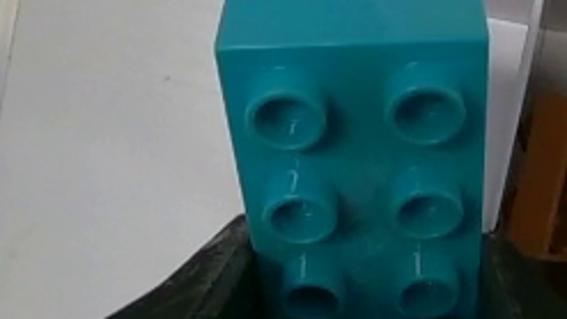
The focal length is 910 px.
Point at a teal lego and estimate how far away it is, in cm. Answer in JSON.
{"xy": [352, 63], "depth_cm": 10.4}
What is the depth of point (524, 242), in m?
0.174
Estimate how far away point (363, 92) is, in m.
0.107
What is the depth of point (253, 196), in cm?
11.8
